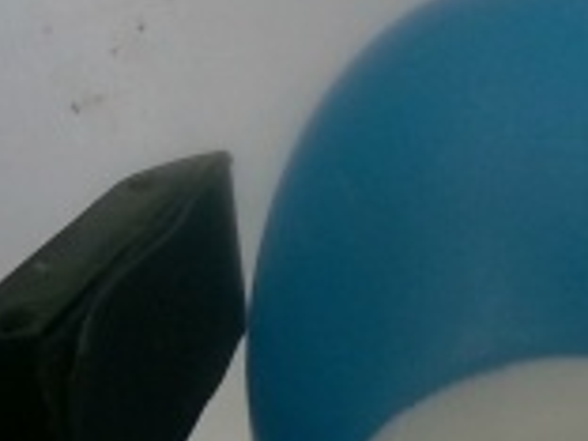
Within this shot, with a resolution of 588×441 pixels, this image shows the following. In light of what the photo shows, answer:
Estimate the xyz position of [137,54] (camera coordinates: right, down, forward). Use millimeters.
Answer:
(-41, -46, 237)

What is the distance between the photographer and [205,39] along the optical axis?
22.9cm

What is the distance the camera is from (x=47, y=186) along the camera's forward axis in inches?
10.25

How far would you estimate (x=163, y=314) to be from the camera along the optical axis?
0.282 feet

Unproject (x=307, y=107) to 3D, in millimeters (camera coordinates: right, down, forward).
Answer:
(4, -31, 228)

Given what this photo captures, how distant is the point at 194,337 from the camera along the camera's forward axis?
93 millimetres

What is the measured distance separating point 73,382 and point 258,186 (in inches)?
6.74

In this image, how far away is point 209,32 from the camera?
0.749ft

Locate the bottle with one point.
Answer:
[578,250]

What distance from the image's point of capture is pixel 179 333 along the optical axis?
0.293 feet

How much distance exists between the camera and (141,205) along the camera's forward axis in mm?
90

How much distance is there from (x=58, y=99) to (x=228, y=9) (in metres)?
0.057

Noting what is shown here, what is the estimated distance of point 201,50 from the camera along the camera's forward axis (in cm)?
23.1
